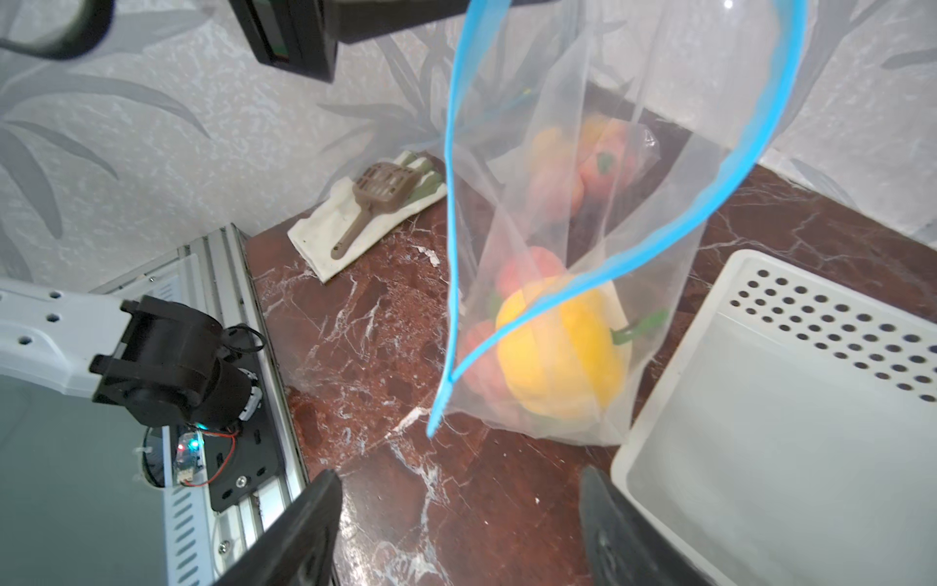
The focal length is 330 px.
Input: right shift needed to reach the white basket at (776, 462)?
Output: yep
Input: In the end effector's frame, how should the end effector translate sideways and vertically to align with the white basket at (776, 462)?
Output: right: 27.7 cm, down: 16.2 cm
